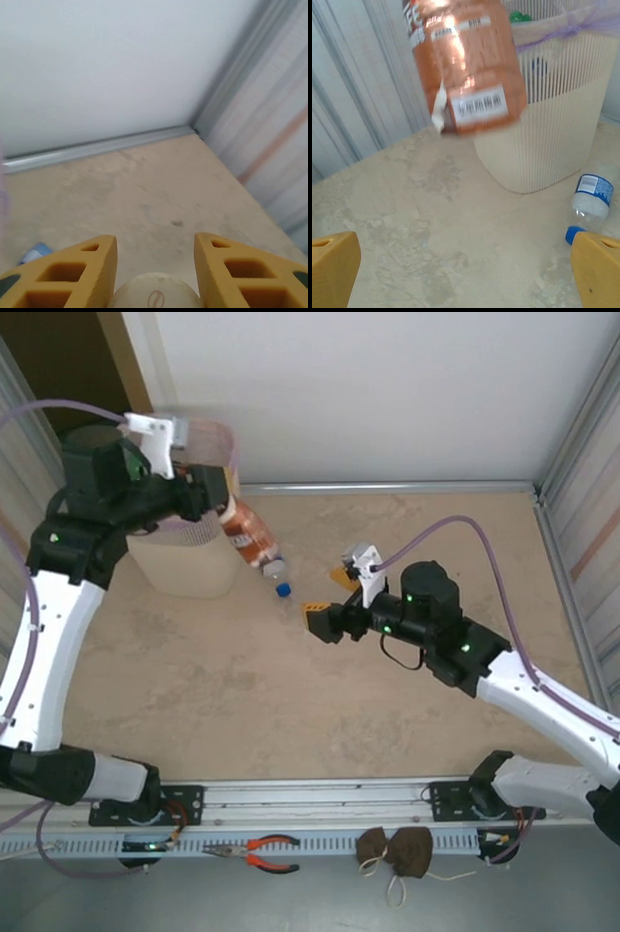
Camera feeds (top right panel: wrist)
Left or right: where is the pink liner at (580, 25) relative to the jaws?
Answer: right
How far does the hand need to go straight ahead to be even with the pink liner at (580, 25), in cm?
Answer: 25.5 cm
